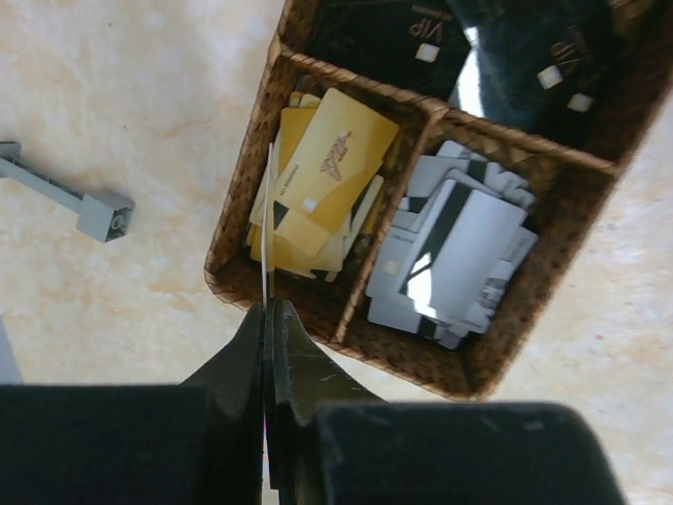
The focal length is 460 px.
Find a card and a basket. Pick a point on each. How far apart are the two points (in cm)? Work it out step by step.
Card: at (335, 162), depth: about 31.0 cm
Basket: at (568, 204), depth: about 26.4 cm
Difference across the image: about 13.5 cm
Depth difference = 31.0 - 26.4 = 4.6 cm
Straight-line distance = sqrt(difference across the image^2 + depth difference^2) = sqrt(13.5^2 + 4.6^2) = 14.3 cm
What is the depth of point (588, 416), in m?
0.324
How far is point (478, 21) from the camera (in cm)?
26.8
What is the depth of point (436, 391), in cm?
27.4
